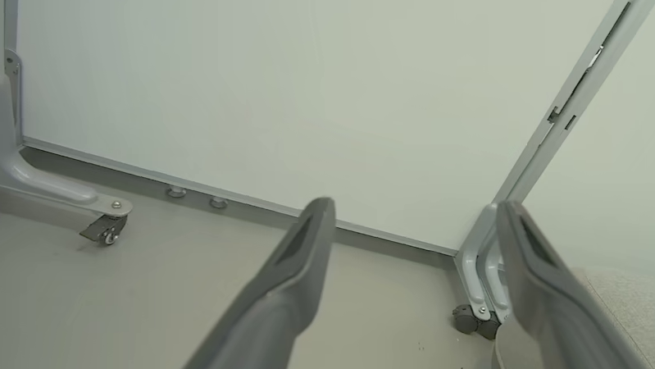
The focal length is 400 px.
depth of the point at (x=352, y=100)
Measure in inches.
31.0
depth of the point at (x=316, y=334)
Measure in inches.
29.3
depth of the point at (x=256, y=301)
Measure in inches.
2.9
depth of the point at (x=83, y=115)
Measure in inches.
32.1
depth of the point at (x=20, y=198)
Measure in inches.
32.3
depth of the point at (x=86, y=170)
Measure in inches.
35.7
